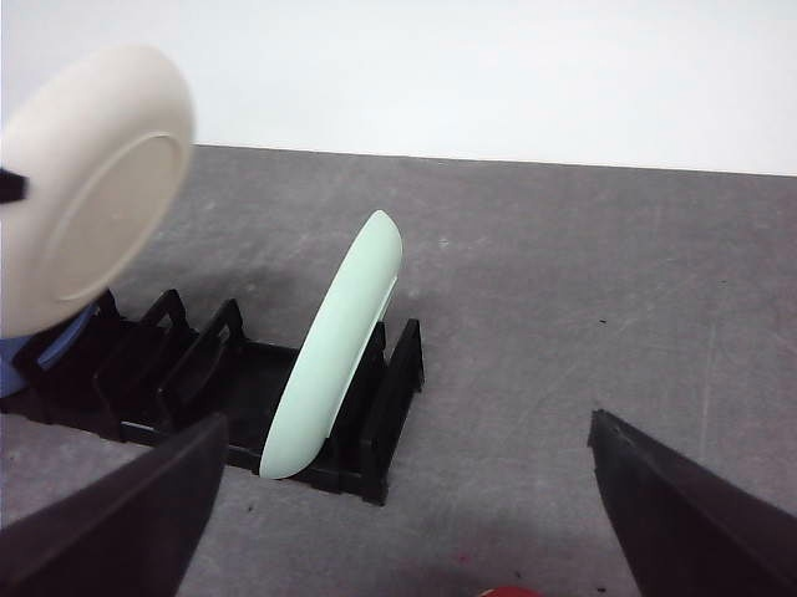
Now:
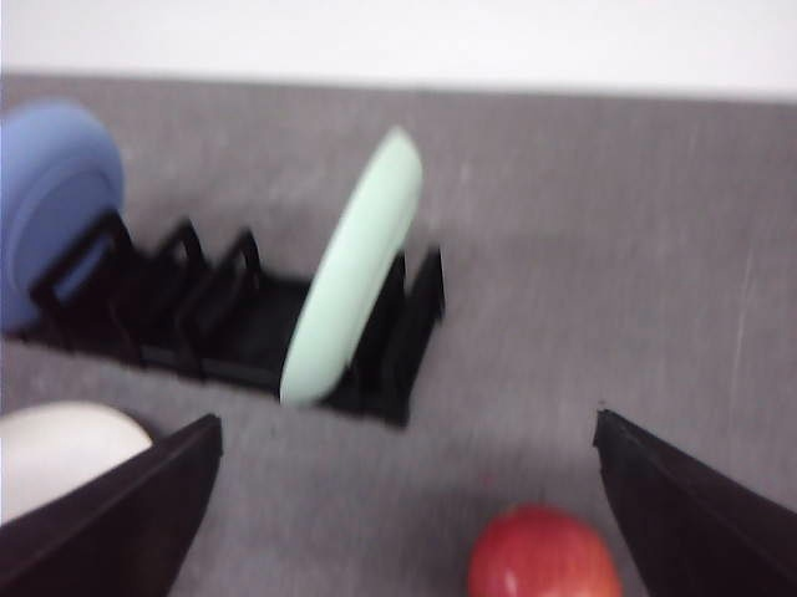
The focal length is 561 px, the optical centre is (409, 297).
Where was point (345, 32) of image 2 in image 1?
[331, 107]
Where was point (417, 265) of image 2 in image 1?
[397, 335]
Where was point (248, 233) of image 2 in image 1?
[233, 304]
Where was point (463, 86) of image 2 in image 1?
[443, 158]
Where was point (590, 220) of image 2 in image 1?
[564, 291]
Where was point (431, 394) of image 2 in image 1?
[409, 467]
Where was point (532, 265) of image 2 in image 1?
[508, 335]
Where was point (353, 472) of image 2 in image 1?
[330, 549]
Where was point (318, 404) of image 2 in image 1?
[296, 479]
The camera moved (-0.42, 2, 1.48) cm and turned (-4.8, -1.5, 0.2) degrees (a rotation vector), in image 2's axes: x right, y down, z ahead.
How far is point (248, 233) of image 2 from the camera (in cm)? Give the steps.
Match in image 1: (233, 304)
Lens distortion: small
Corrected for the turn = (233, 304) rotated by (4.8, 1.5, -0.2) degrees = (249, 258)
Shift in y = 258 - 233 = 25 px
Pixels from centre = 258 - 297 = -39 px
Depth = (focal length * move down - pixels from centre * move ahead) / shift = (561 * 2 - (-39) * 1.48) / 25 = (1122 - (-57.72)) / 25 = 1179.72 / 25 = 47.2 cm
